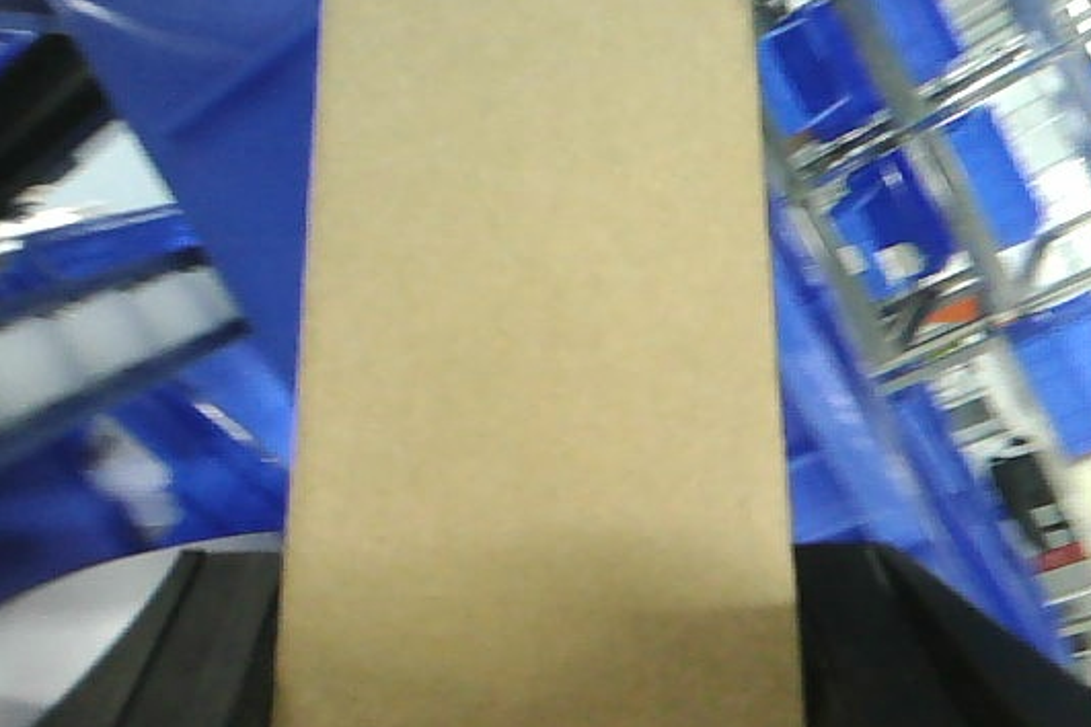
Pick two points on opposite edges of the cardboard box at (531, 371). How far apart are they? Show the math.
True span ≈ 4.6 cm
Edge pixels: (301, 371), (777, 371)
Span in the image = 777 − 301 = 476 px
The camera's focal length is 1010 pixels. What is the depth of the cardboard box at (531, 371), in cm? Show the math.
Depth = focal length × true span ÷ span in the image = 1010 × 4.6 ÷ 476 = 9.8 cm
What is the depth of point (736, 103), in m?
0.104
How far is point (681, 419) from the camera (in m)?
0.096
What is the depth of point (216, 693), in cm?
8.1
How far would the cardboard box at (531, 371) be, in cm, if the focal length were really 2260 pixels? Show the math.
Depth = focal length × true span ÷ span in the image = 2260 × 4.6 ÷ 476 = 21.8 cm
